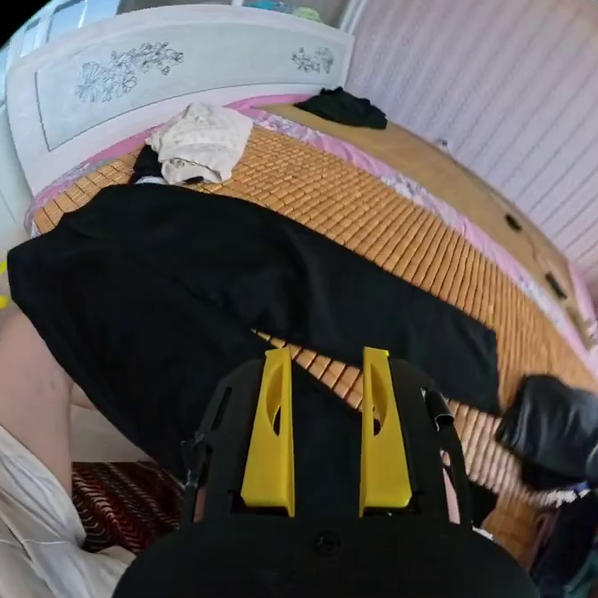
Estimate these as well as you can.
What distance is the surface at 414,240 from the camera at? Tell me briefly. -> 645 mm.
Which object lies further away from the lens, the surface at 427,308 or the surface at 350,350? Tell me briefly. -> the surface at 427,308
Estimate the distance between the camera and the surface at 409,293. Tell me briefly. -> The surface at 409,293 sits about 511 mm away.
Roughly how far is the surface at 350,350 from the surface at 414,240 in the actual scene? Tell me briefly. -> About 422 mm, straight-line.
